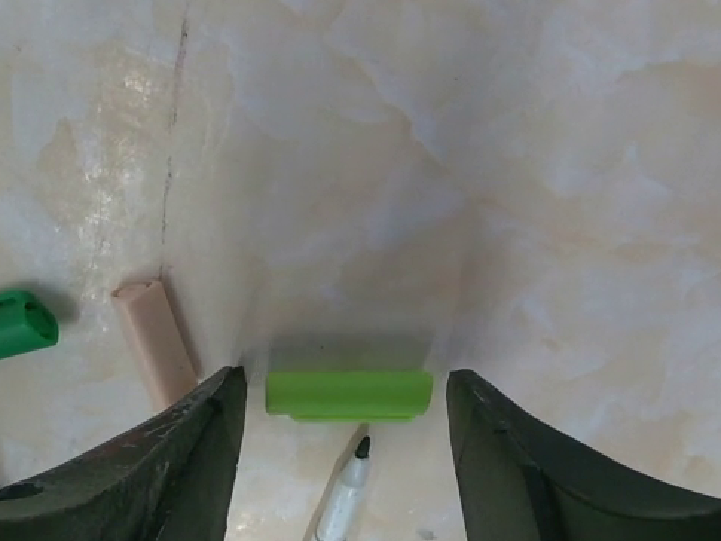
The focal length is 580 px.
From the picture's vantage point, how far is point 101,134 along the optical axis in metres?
0.127

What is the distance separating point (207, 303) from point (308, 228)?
3.1 cm

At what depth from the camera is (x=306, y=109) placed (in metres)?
0.129

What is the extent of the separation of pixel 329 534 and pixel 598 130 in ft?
0.420

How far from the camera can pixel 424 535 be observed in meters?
0.176

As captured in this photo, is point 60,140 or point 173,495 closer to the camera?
point 173,495

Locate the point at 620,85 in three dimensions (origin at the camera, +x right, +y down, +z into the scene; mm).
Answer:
(60, -42, 134)

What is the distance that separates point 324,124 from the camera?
13.1 centimetres

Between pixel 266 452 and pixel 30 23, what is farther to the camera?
pixel 266 452

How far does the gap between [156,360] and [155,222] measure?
3.3 cm

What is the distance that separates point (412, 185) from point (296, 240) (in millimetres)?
30

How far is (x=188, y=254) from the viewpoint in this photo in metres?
0.138

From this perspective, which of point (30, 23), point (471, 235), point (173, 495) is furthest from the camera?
point (471, 235)

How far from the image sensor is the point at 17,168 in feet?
0.418

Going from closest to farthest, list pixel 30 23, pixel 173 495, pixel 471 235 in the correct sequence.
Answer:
pixel 173 495, pixel 30 23, pixel 471 235

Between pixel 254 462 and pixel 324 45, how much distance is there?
0.109 metres

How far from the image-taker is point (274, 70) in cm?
12.6

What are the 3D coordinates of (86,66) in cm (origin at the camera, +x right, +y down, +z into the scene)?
(-5.7, -4.2, 12.2)

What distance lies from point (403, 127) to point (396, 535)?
4.75 inches

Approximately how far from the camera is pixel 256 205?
0.136m

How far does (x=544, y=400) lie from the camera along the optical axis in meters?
0.162

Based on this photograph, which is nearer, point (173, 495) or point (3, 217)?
point (173, 495)

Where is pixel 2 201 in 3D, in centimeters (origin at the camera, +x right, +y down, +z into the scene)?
(-8.0, -1.5, 13.0)
